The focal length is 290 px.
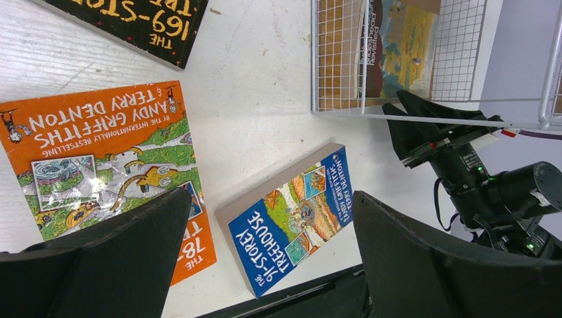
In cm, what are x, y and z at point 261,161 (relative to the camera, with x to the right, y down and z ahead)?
(-2.2, -0.2, 35.6)

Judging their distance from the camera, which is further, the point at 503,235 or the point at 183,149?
the point at 503,235

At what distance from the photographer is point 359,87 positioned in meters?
0.348

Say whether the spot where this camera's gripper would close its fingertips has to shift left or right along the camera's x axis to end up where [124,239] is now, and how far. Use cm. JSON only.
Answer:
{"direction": "left", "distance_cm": 4.3}

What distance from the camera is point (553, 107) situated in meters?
0.196

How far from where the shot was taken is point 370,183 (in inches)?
19.66

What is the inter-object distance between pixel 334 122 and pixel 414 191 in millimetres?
299

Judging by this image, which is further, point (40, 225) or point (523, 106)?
point (523, 106)

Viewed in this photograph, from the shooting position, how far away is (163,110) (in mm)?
253

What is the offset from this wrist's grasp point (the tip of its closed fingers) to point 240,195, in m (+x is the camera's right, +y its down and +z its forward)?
(-0.042, 0.023, 0.199)

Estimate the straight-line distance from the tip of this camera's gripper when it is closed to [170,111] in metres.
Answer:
0.155

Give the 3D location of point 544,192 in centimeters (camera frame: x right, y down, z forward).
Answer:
(28.7, 3.2, 30.7)

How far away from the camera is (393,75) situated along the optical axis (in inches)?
16.42

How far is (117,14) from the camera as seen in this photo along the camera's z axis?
0.222 meters

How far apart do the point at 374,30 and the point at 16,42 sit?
14.37 inches

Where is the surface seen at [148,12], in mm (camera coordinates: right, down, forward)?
(-108, -124, 234)

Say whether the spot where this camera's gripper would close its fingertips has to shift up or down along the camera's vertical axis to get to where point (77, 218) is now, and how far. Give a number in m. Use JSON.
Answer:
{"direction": "down", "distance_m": 0.028}

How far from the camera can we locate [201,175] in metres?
0.313

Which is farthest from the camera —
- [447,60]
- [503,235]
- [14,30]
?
[447,60]

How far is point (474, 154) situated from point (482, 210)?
0.074 meters

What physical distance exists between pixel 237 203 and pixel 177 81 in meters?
0.150

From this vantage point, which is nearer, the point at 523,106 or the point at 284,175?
the point at 284,175

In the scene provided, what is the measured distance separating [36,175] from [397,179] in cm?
53.1

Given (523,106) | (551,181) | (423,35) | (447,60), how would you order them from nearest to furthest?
(551,181)
(423,35)
(447,60)
(523,106)

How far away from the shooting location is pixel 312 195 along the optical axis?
384 millimetres

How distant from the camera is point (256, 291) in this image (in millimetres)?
359

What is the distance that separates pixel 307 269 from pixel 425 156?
24.0 cm
